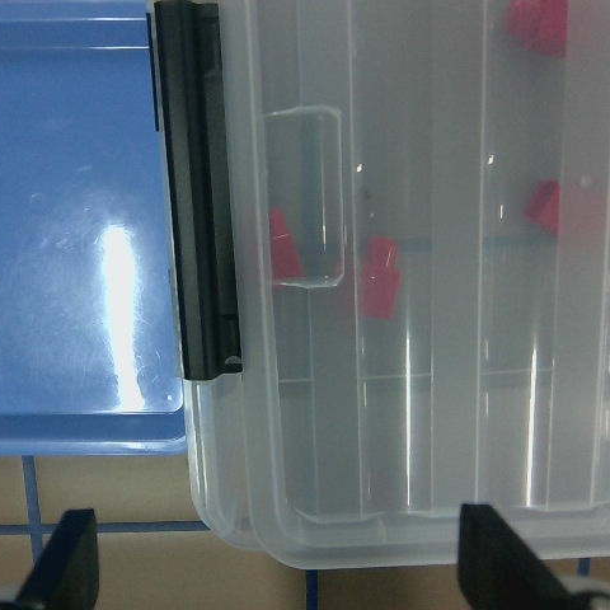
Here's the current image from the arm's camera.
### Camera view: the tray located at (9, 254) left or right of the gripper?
Left.

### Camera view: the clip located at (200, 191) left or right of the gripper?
Left.

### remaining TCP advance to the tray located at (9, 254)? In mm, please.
302 mm.

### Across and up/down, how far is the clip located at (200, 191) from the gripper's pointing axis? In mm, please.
Left by 26 mm, then up by 98 mm.

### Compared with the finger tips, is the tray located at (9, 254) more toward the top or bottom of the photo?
Top.

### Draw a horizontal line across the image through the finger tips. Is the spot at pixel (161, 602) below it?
Yes.

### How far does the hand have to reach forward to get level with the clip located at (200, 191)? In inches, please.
4.8 in.

